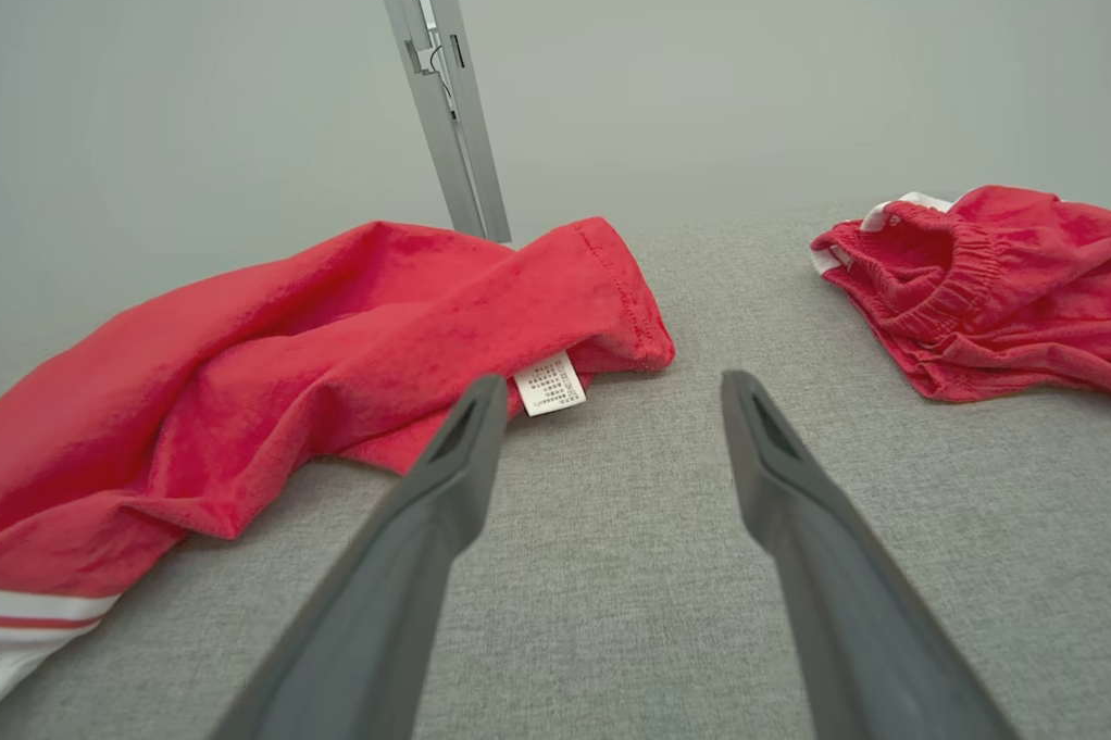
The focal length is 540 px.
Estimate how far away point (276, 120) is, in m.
0.66
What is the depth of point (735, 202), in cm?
72.4
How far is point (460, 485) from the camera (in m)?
0.08
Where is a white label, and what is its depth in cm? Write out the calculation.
Location: (547, 383)
Edge pixels: (522, 398), (576, 374)
Span in pixels = √((576 − 522)² + (398 − 374)²) = 59 px
Real span ≈ 2.6 cm
Distance = focal length × real span / span in pixels = 540 × 2.6 / 59 = 23.8 cm
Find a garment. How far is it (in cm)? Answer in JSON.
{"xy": [306, 358], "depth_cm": 22.9}
